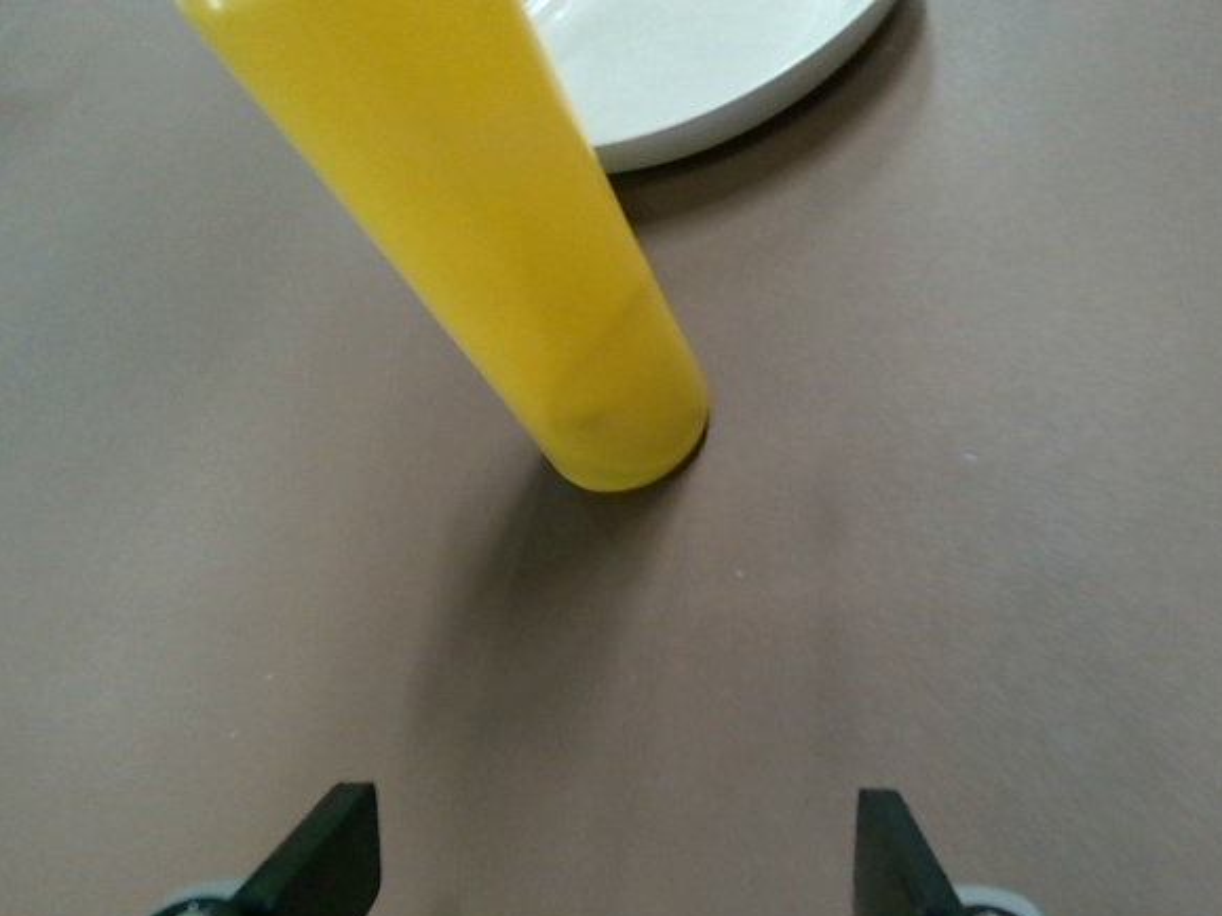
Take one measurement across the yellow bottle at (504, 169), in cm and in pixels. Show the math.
Actual size: about 4.1 cm
Endpoints: (392, 261), (568, 117)
Apparent size = sqrt((568 - 392)^2 + (261 - 117)^2) = 227 px
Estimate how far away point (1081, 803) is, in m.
0.15
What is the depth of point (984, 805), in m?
0.15
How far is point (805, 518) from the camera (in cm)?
19.4
